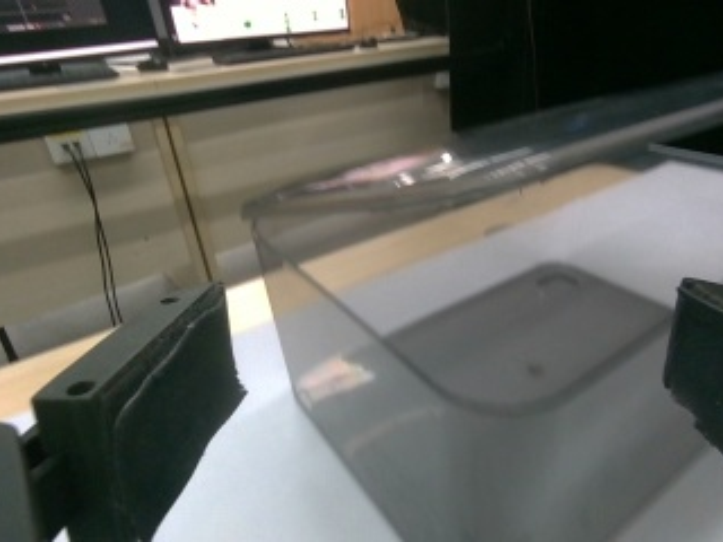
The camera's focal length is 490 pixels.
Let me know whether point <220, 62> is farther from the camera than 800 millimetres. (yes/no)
yes
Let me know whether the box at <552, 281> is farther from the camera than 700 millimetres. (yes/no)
no
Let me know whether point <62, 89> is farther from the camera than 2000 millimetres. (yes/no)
no
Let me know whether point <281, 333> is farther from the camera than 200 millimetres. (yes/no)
yes
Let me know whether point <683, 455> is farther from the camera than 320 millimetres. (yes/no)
no
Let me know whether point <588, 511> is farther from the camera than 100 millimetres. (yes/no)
yes
